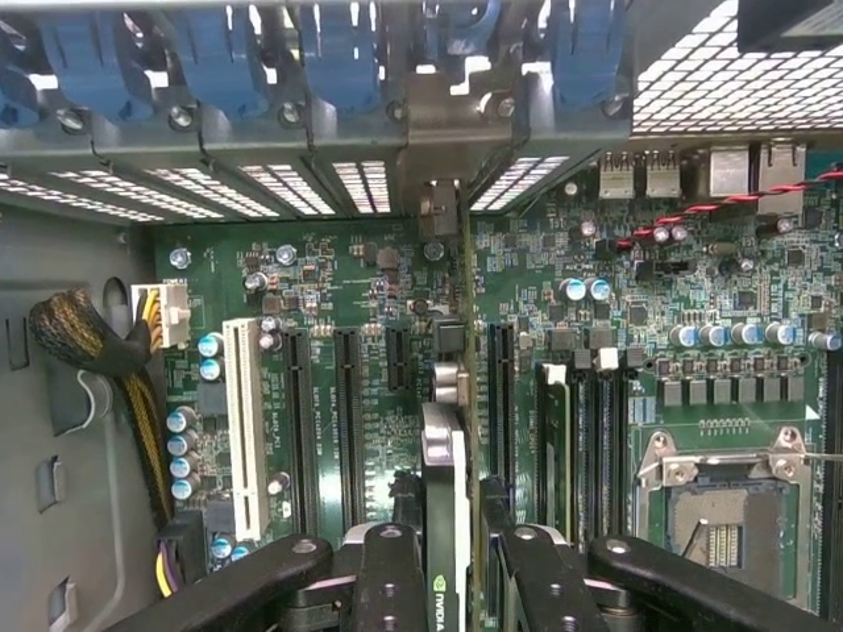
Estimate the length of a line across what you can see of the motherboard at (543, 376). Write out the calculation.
Physical size ≈ 27.5 cm
Endpoints: (168, 350), (826, 397)
Size in pixels = √((826 − 168)² + (397 − 350)²) = 660 px
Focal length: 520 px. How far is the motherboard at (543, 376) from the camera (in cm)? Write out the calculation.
Depth = focal length × physical size / size in pixels = 520 × 27.5 / 660 = 21.7 cm
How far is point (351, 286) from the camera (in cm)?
20.9
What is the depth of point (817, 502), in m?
0.222
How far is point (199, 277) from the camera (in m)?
0.206
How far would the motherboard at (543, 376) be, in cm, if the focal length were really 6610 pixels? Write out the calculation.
Depth = focal length × physical size / size in pixels = 6610 × 27.5 / 660 = 275.4 cm
